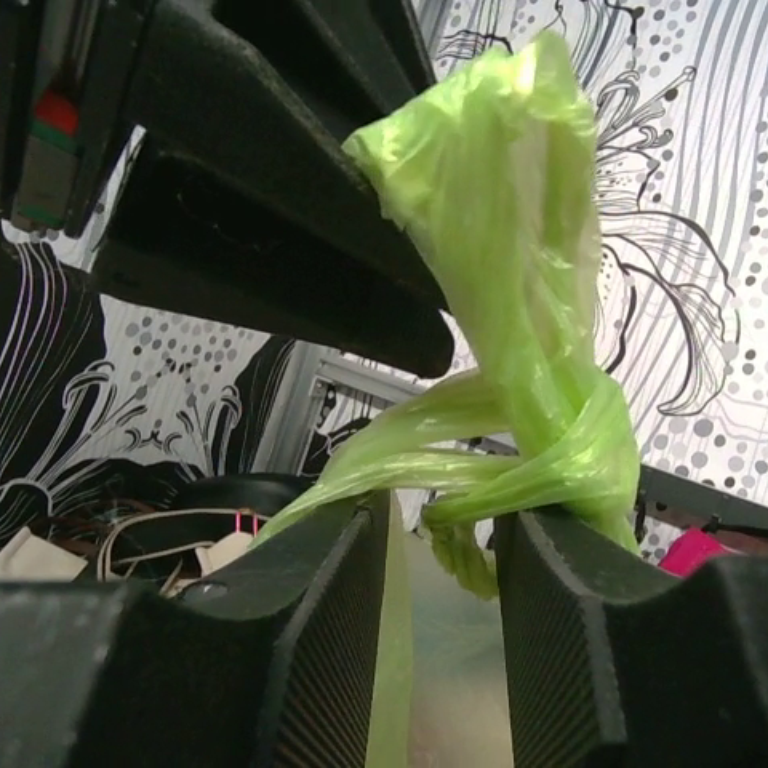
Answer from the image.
Do you know how far the fingertips are from the trash bag seen at x=480, y=167? I need it in cm. No need to be exact. Number only.
7
